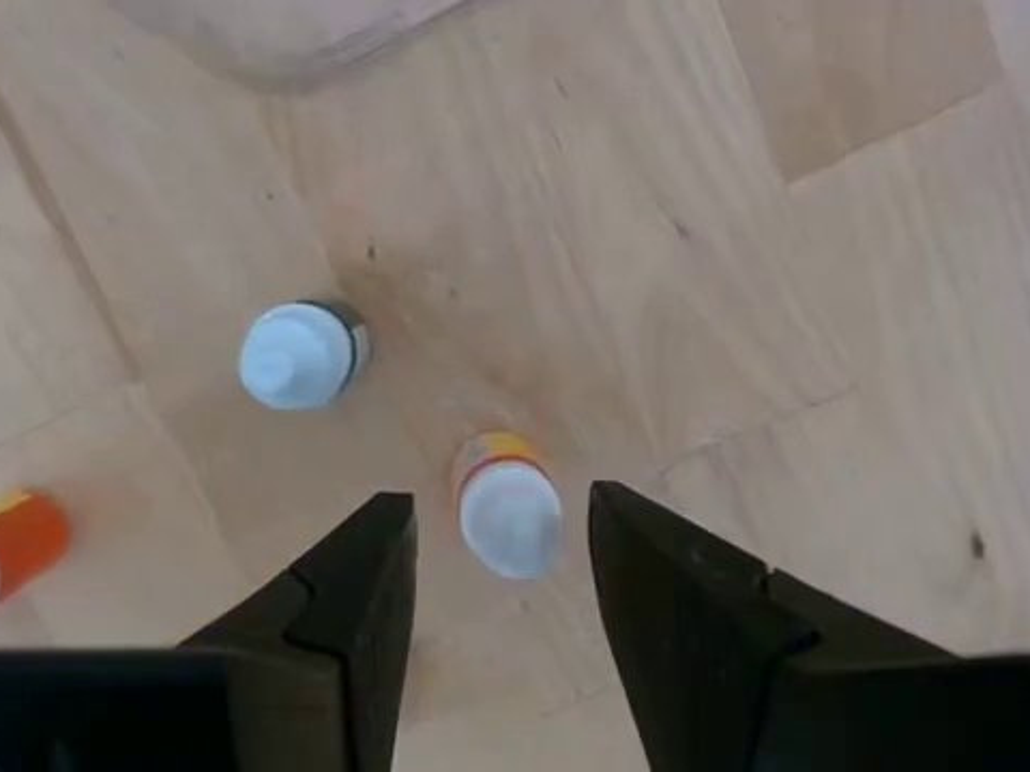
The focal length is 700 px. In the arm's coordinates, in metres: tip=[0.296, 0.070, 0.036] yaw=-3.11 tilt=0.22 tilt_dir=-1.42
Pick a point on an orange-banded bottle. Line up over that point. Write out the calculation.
Orange-banded bottle: pixel (507, 509)
Where the gripper would land: (502, 505)
Gap right in the image: about 0.001 m
Gap up in the image: about -0.001 m
Image right, in the arm's axes = (cos(yaw), sin(yaw)) = (cos(-3.11), sin(-3.11)) = (-1.000, -0.032)
Image up, in the arm's axes = (-sin(yaw), cos(yaw)) = (0.032, -1.000)
Move = gap right * image right + gap up * image up = 0.001 * (-1.000, -0.032) + (-0.001) * (0.032, -1.000) = (-0.001, 0.001) m
Goal = tip + move = (0.296, 0.070) + (-0.001, 0.001) = (0.295, 0.071) m
Length of the move = sqrt((-0.001)^2 + 0.001^2) = 0.001 m
Already lined up (within 0.02 m)? 0.001 < 0.02, so yes
